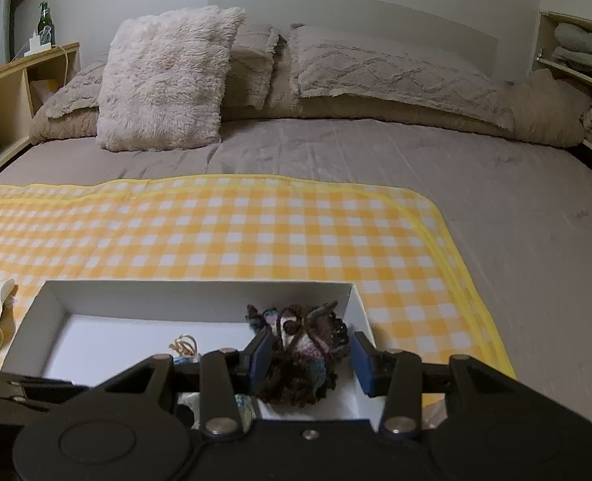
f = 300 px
- Kindly provide the distance between pixel (271, 376) and pixel (423, 124). Give it in millimetres. Roughly is fine.
- About 814 mm.
- Looking at this photo, what's the depth of pixel (357, 159)? Give it in millimetres. Roughly is fine.
- About 568 mm.
- What distance separates pixel (344, 316) from pixel (357, 159)? Give it in millimetres. Roughly is fine.
- About 383 mm.
- Compare the depth of pixel (287, 62) and pixel (271, 376). Which is farther?
- Pixel (287, 62).
